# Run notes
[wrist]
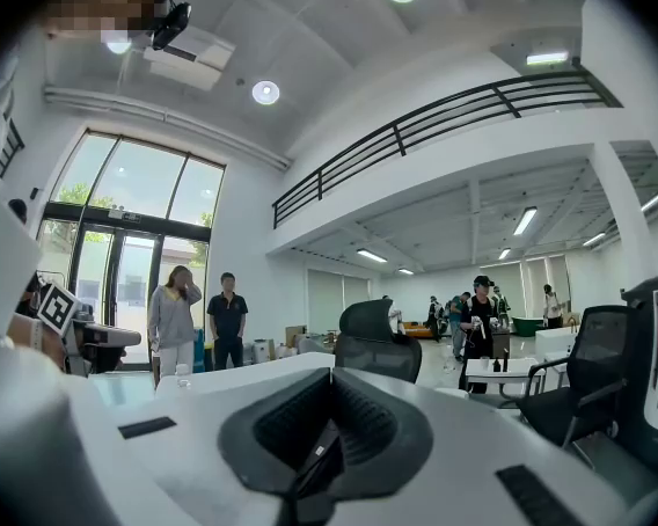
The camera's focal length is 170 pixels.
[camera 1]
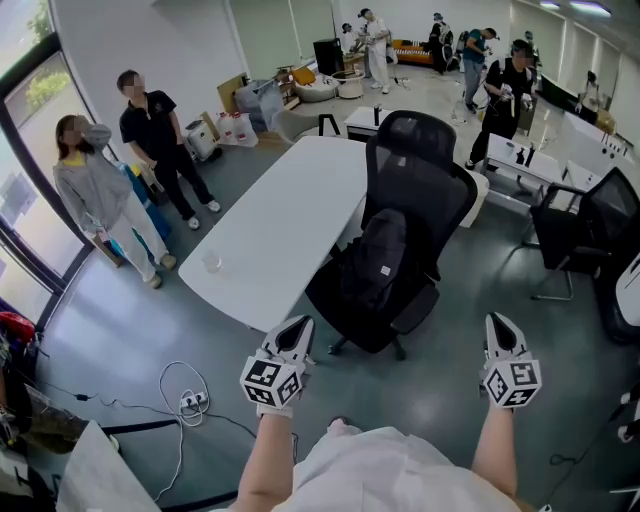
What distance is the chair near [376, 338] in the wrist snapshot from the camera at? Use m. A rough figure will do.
0.6 m.

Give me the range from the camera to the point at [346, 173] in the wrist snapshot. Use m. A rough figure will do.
2.7 m.

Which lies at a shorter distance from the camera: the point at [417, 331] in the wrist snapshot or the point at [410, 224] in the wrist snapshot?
The point at [410, 224] in the wrist snapshot.

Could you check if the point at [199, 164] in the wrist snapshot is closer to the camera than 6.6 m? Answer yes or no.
Yes.

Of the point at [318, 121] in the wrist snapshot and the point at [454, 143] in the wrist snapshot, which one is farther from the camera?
The point at [318, 121] in the wrist snapshot.

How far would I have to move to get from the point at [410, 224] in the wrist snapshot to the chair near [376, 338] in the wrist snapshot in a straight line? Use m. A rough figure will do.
2.9 m.

